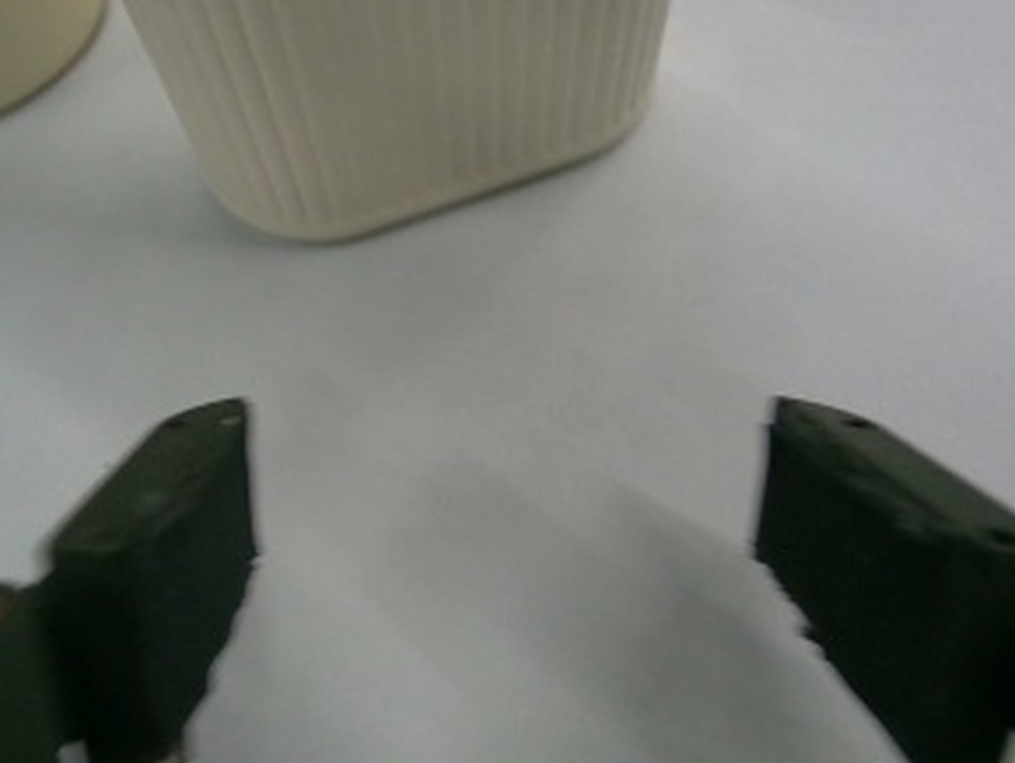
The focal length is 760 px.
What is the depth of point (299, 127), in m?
0.128
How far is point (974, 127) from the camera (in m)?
0.155
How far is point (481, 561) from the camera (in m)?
0.123
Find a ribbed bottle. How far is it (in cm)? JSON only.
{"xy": [400, 89], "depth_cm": 12.7}
